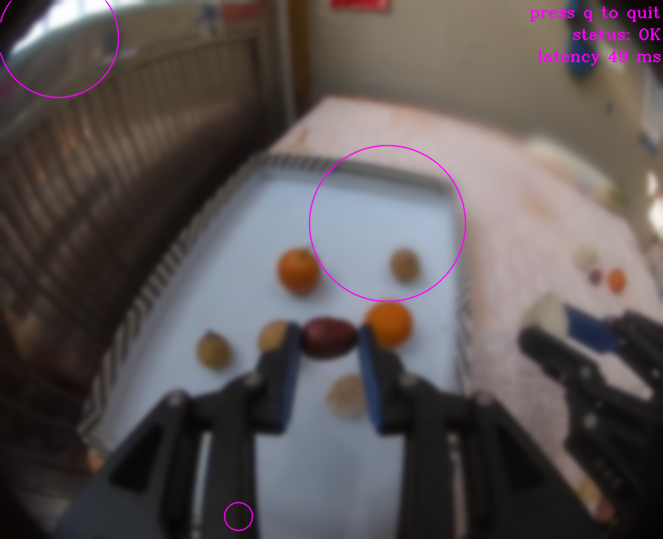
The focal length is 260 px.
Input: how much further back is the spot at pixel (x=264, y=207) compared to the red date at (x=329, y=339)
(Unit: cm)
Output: 14.6 cm
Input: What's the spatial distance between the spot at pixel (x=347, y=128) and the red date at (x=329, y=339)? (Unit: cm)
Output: 40.6 cm
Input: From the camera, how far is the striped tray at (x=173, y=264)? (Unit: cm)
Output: 17.9 cm
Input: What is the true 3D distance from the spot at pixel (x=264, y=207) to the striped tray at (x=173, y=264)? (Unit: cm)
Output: 11.5 cm
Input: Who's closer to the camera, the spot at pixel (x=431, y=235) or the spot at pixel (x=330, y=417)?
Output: the spot at pixel (x=330, y=417)
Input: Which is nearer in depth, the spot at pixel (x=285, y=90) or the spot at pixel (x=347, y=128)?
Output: the spot at pixel (x=347, y=128)
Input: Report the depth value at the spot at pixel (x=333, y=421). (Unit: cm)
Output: 13.7 cm
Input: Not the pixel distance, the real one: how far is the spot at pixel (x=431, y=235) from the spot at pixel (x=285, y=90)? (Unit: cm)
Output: 62.3 cm
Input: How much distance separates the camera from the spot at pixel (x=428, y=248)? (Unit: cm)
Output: 22.1 cm
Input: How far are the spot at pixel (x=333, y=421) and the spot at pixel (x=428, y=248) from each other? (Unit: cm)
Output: 16.6 cm
